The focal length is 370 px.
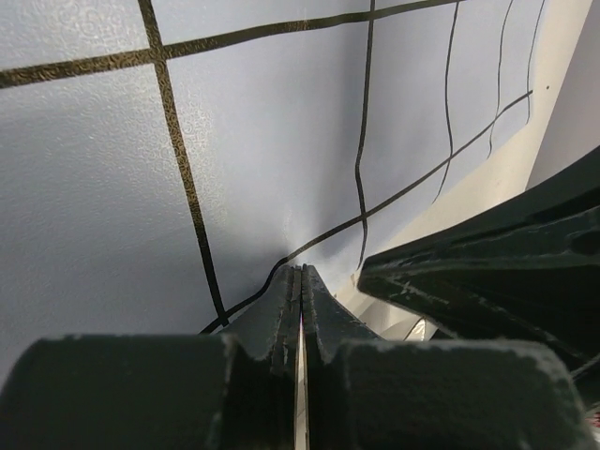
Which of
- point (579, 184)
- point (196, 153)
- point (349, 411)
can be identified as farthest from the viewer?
point (579, 184)

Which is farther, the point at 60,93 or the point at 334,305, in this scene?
the point at 334,305

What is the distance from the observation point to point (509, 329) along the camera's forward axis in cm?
12.7

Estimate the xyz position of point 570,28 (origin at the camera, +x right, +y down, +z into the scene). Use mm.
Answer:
(289, -214, 390)

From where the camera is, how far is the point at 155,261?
9.6 cm

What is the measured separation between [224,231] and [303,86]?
5.1 cm

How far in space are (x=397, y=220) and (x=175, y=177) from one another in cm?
14.7

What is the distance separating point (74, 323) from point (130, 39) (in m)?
0.064

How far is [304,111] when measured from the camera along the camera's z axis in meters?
0.120

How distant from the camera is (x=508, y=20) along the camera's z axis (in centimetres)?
23.8

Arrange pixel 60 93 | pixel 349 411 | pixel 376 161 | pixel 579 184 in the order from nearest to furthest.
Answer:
1. pixel 349 411
2. pixel 60 93
3. pixel 579 184
4. pixel 376 161

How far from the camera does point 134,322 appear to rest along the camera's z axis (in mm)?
98

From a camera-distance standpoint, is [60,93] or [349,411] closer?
[349,411]

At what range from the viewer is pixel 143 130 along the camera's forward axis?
0.082m

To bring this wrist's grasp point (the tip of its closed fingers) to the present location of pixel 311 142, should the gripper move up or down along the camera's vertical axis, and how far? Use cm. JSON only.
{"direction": "up", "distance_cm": 4.8}

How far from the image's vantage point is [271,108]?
0.109 metres

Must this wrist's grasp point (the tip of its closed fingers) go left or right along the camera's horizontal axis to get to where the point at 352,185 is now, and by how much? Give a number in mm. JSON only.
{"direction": "right", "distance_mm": 22}

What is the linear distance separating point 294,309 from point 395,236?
0.136 meters

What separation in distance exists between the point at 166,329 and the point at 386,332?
184 mm

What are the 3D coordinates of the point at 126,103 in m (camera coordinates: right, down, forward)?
(-0.037, -0.026, 0.077)

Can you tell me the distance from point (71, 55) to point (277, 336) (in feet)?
0.219

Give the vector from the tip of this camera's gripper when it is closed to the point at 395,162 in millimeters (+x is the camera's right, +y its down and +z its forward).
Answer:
(47, -51, 32)

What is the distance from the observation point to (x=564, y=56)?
0.424 meters

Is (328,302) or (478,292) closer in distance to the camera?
(328,302)

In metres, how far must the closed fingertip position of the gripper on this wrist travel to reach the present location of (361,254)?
0.053

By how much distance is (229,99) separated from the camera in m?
0.096

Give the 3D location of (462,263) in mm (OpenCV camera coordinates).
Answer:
(55, 12, 124)
